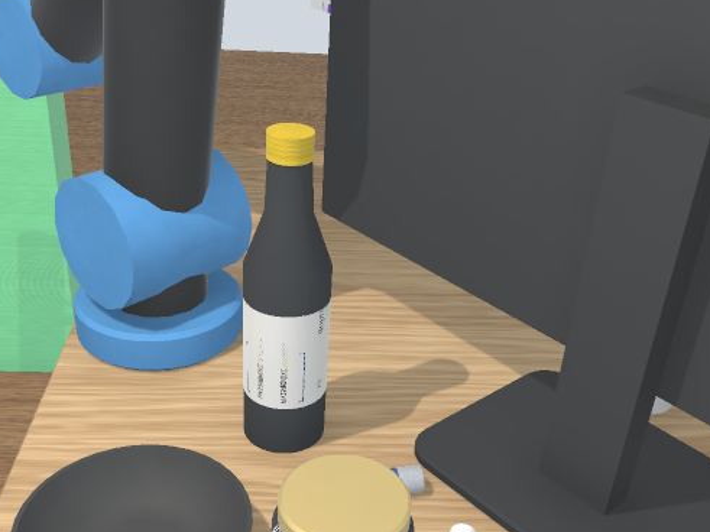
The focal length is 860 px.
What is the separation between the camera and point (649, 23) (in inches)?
18.84

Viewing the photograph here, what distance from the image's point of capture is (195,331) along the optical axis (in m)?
0.69

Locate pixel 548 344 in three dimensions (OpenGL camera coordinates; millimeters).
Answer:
(172, -70, -764)

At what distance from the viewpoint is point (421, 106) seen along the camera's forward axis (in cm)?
62.8

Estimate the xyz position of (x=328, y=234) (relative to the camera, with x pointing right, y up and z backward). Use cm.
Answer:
(-2.8, 3.3, -93.3)

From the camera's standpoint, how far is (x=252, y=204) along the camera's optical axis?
38.99 inches

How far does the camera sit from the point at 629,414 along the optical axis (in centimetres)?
52.6

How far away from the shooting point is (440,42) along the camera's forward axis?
0.60 meters

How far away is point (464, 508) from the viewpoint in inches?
22.72

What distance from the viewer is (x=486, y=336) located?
30.36 inches

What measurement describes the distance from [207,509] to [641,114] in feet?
1.15

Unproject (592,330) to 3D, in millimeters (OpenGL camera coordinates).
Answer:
(146, -40, -531)

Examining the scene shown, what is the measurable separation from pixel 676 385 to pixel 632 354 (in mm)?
40

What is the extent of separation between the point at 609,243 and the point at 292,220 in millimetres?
192

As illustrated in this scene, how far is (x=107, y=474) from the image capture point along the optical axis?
555 mm

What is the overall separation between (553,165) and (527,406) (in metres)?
0.21
